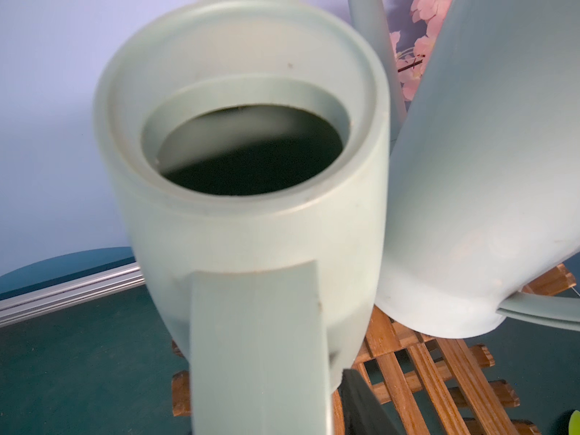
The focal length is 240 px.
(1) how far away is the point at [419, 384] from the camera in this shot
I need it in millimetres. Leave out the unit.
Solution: 269
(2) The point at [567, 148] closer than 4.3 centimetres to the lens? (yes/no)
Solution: no
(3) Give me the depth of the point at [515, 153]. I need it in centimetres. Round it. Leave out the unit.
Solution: 8
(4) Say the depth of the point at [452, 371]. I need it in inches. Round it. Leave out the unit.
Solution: 11
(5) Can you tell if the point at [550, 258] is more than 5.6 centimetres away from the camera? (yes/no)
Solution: yes
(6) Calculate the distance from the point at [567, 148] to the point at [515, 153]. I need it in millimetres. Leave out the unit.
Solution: 12
